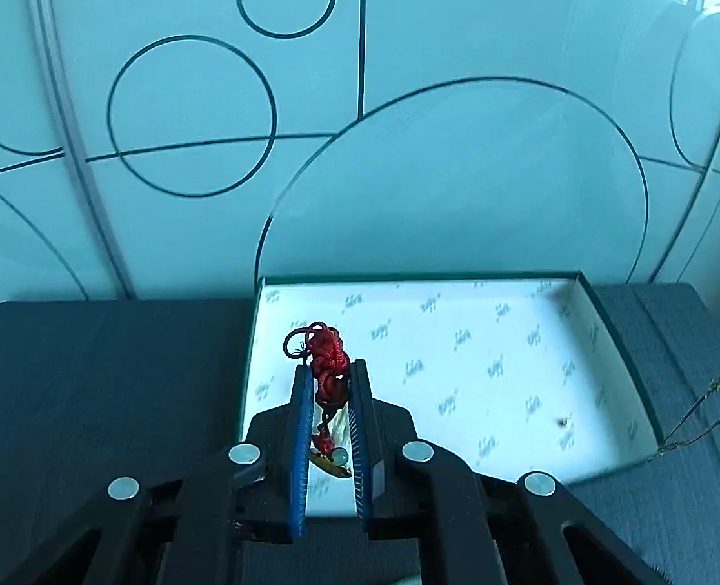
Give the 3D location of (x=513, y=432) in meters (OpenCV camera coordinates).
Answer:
(0.124, 0.112, 0.287)

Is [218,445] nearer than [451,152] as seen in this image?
Yes

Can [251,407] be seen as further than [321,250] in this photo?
No

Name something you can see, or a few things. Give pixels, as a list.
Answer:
- gold charm [330, 467]
- red cord [327, 356]

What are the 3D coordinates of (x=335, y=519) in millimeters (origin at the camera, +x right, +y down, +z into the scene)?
(-14, 153, 235)

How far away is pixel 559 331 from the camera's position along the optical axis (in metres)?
0.36

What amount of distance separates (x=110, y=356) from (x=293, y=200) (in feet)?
0.75

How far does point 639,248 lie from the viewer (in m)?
0.44

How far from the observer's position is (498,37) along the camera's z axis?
256 millimetres

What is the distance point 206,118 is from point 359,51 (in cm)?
13.3

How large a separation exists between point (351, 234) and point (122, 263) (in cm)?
25.0

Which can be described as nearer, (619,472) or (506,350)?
(619,472)

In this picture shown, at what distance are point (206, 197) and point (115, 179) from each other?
9.2 centimetres

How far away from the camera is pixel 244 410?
0.26 m

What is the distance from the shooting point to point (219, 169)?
31.7cm

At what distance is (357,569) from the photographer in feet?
0.69

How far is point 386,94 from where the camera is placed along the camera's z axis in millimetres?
287

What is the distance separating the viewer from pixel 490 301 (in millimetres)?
385
